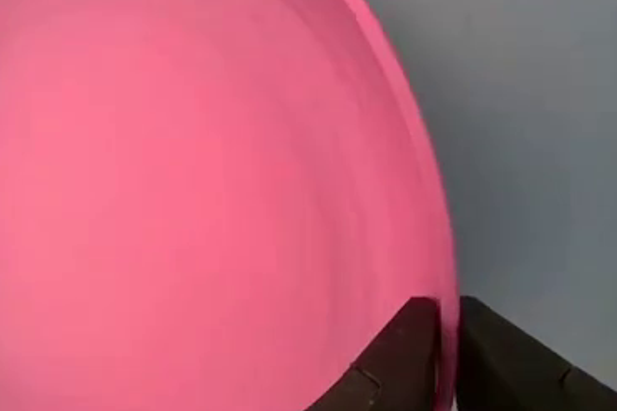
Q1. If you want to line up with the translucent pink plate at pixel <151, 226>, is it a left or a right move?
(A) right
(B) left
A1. B

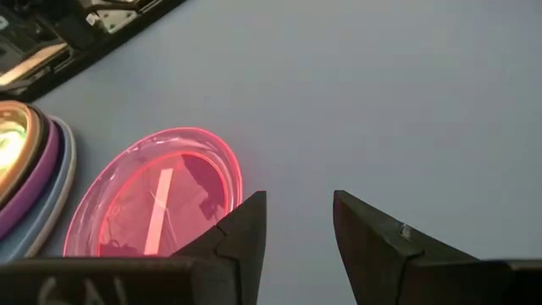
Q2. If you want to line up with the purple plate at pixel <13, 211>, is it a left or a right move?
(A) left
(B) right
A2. A

